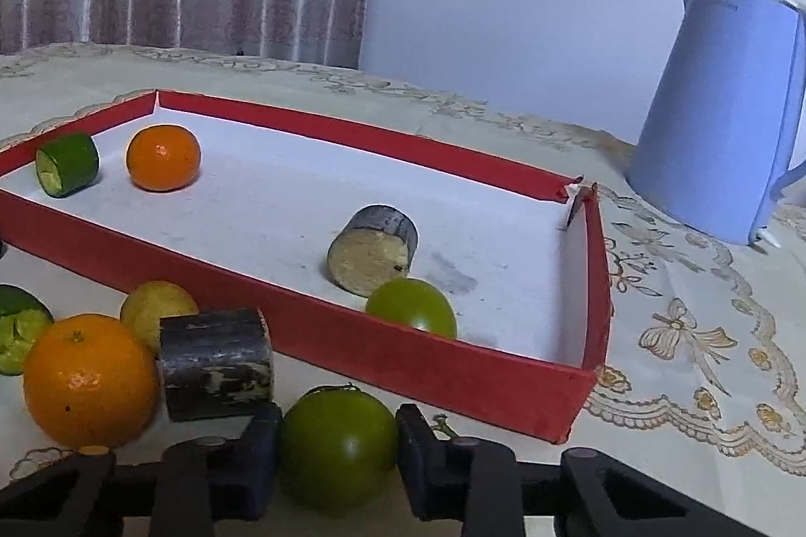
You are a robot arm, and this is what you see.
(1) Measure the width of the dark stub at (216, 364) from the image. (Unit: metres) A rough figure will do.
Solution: 0.03 m
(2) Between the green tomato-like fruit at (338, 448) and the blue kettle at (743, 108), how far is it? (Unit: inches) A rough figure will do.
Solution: 17 in
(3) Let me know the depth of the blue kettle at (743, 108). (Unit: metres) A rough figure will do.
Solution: 0.33 m
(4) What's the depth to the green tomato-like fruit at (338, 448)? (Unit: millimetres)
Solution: 119 mm
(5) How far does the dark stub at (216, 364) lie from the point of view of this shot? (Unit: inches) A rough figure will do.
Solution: 6 in
